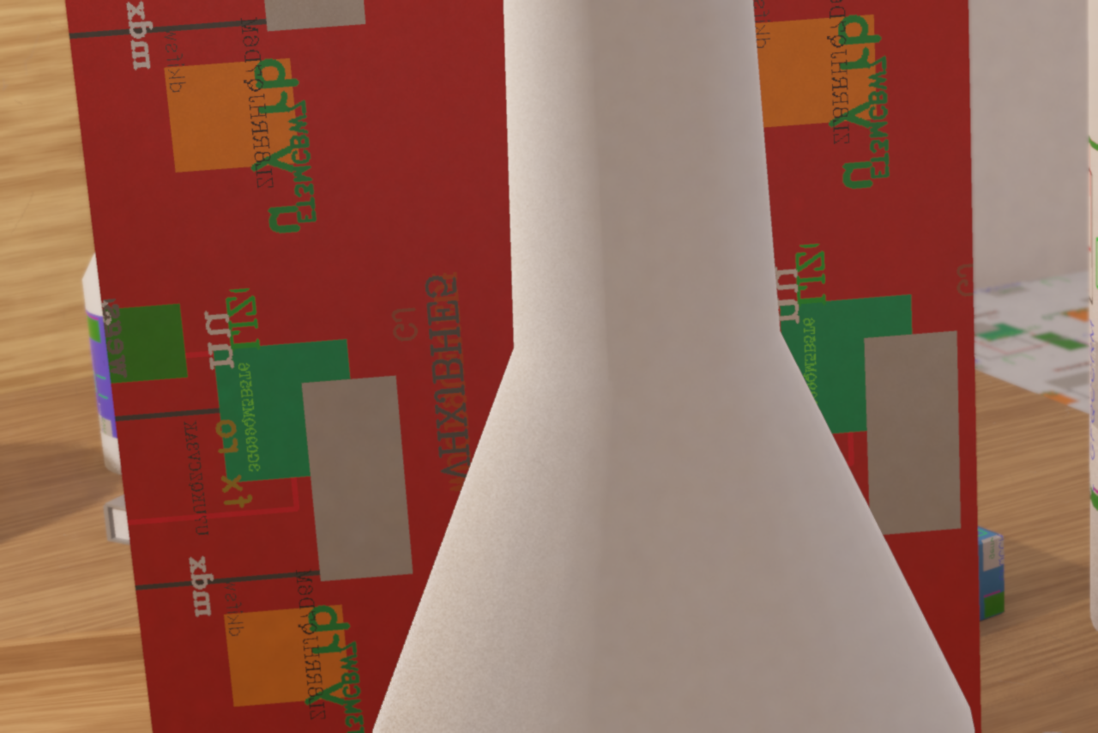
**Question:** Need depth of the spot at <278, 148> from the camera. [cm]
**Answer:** 58.6 cm

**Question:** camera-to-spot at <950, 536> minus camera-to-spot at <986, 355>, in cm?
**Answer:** -277.4 cm

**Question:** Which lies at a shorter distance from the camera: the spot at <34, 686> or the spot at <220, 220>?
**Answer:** The spot at <220, 220>

